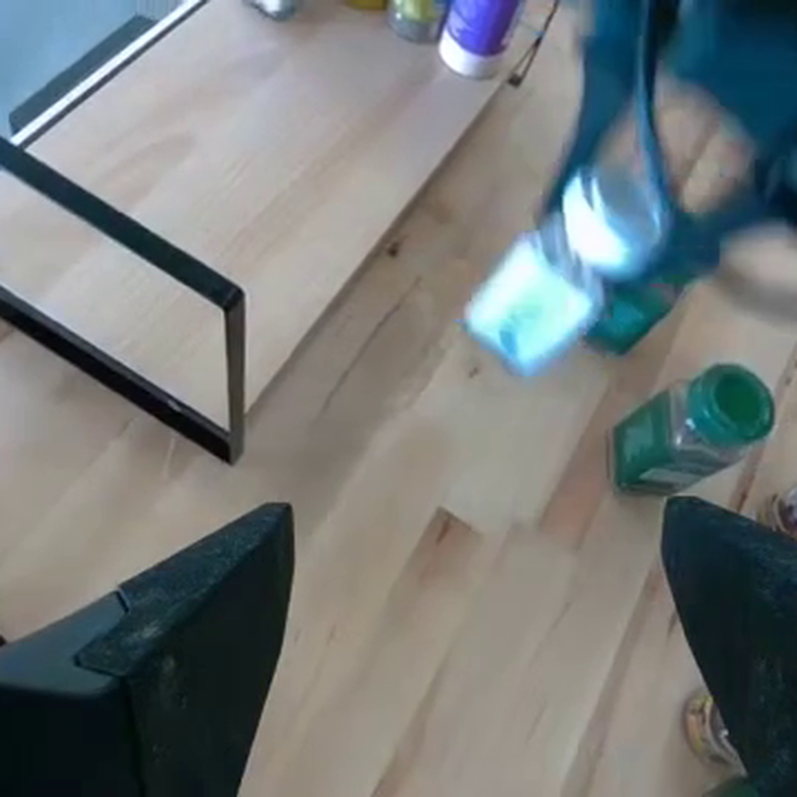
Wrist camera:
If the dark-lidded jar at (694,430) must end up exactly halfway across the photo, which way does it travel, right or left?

left

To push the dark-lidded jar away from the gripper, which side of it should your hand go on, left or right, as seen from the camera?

left

